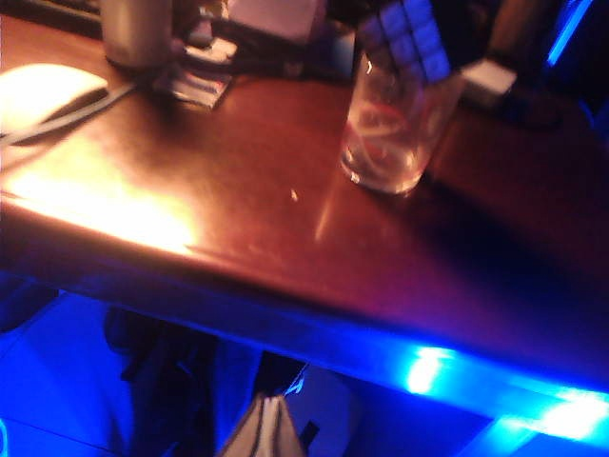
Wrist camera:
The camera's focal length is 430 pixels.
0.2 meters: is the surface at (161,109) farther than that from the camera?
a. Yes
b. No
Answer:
a.
